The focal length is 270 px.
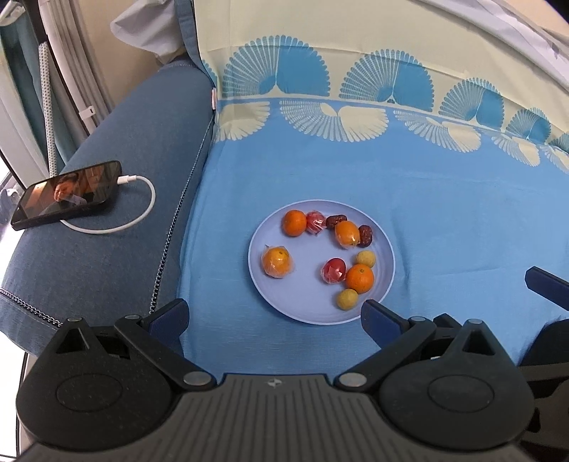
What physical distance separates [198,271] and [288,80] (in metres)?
0.507

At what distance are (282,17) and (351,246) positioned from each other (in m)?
0.549

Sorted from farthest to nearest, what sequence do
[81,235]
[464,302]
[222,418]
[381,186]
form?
1. [381,186]
2. [464,302]
3. [81,235]
4. [222,418]

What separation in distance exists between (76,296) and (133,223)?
0.315 feet

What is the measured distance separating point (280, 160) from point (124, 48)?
2.463ft

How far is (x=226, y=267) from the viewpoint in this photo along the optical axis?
0.368 metres

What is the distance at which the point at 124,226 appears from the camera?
0.237 m

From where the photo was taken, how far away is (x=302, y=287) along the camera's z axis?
347mm

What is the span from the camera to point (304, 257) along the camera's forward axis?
37.4 centimetres

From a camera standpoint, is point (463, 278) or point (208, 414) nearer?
point (208, 414)

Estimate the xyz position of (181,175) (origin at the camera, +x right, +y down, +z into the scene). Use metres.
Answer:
(-0.159, -0.103, 0.413)

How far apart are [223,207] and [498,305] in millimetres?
489

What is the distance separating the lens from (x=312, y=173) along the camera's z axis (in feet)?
1.609

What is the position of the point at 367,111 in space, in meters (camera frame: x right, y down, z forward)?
(0.236, -0.329, 0.606)

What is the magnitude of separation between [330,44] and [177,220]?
21.18 inches

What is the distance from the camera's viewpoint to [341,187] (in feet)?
1.528

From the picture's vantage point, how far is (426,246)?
375mm

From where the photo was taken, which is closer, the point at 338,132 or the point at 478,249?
the point at 478,249

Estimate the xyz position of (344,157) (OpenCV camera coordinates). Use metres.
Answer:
(0.139, -0.163, 0.515)

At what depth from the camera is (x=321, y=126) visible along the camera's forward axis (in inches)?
22.88

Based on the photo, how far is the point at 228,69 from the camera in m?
0.540

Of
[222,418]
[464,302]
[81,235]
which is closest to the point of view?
[222,418]

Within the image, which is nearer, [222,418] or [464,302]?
[222,418]
